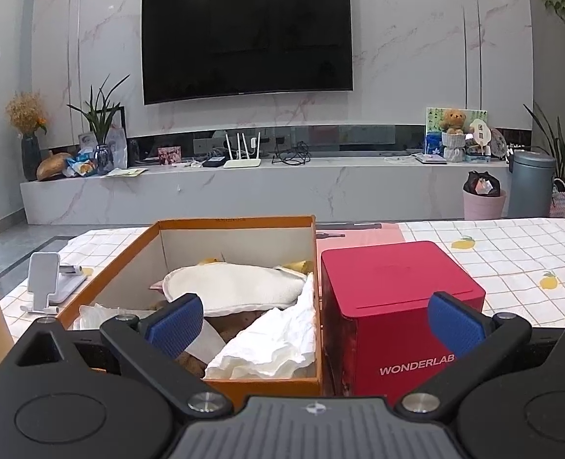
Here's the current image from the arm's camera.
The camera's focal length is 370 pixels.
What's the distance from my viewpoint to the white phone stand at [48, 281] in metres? That's 0.46 m.
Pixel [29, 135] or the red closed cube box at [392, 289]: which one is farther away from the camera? It's pixel [29, 135].
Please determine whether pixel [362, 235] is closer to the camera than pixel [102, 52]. yep
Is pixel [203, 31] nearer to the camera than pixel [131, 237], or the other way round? pixel [131, 237]
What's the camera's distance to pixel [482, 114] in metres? Somewhere near 1.84 m.
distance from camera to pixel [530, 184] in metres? Pixel [530, 184] sits about 1.51 m away.
